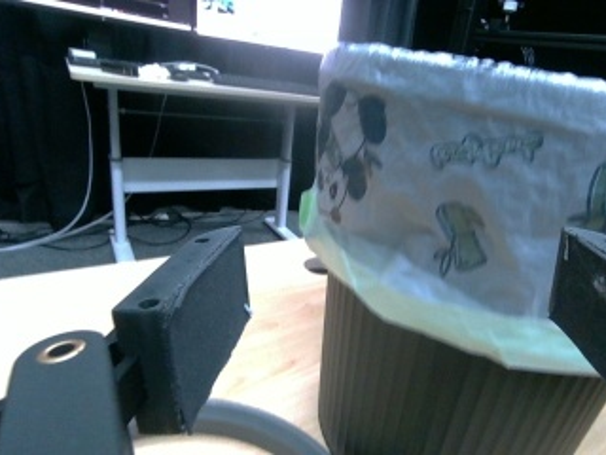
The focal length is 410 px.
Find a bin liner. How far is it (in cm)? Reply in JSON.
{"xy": [481, 152], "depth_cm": 15.3}
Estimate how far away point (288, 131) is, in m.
1.95
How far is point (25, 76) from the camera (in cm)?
155.1
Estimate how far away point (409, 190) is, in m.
0.17
